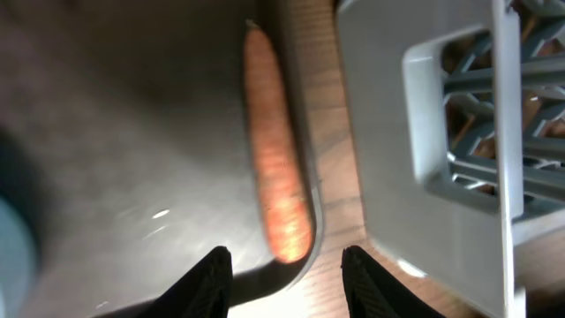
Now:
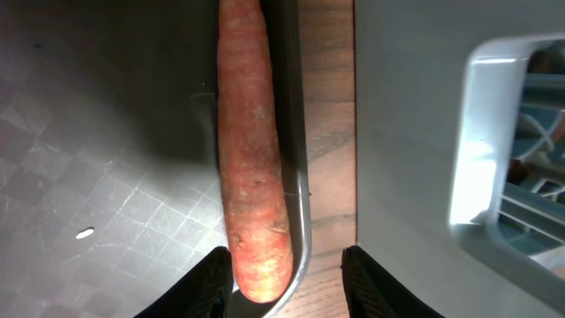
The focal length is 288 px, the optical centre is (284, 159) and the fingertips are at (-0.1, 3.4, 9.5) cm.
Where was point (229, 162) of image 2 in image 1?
[257, 152]
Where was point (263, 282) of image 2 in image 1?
[288, 241]
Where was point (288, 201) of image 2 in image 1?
[303, 178]
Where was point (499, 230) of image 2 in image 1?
[449, 175]
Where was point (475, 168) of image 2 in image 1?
[423, 131]
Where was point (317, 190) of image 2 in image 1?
[326, 177]
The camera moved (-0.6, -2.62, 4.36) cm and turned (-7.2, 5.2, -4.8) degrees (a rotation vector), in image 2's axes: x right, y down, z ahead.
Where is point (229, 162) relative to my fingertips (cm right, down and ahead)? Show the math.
Match in image 1: (257, 152)
Lens distortion: small
Without the rotation = (257, 152) rotated by (7.2, -5.2, 4.8) degrees = (232, 112)
Disparity in y = 112 - 162 = -50 px
Pixels from centre = 112 - 159 = -47 px
Depth = (focal length × move down - pixels from centre × move ahead) / disparity = (288 × (-2.62) - (-47) × 4.36) / (-50) = (-754.56 - (-204.92)) / (-50) = -549.64 / (-50) = 11.0 cm
Right of the camera = (x - centre x) × depth / focal length = (229 - 284) × 11.0 / 288 = -2.1 cm
Down from the camera = (y - centre y) × depth / focal length = (162 - 159) × 11.0 / 288 = 0.1 cm
Offset = (right, down, depth) - fingertips = (-2.1, 0.1, 11.0) - (-0.1, 3.4, 9.5) = (-2.0, -3.3, 1.5) cm
Would closing now pinch that exact spot? no
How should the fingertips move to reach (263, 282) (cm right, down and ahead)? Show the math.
Match in image 1: (288, 241)
Lens distortion: small
Without the rotation = (288, 241) rotated by (7.2, -5.2, 4.8) degrees = (257, 202)
Disparity in y = 202 - 282 = -80 px
Pixels from centre = 202 - 159 = 43 px
Depth = (focal length × move down - pixels from centre × move ahead) / disparity = (288 × (-2.62) - 43 × 4.36) / (-80) = (-754.56 - 187.48) / (-80) = -942.04 / (-80) = 11.8 cm
Right of the camera = (x - centre x) × depth / focal length = (263 - 284) × 11.8 / 288 = -0.9 cm
Down from the camera = (y - centre y) × depth / focal length = (282 - 159) × 11.8 / 288 = 5.0 cm
Offset = (right, down, depth) - fingertips = (-0.9, 5.0, 11.8) - (-0.1, 3.4, 9.5) = (-0.8, 1.6, 2.3) cm
Would closing now pinch that exact spot? no
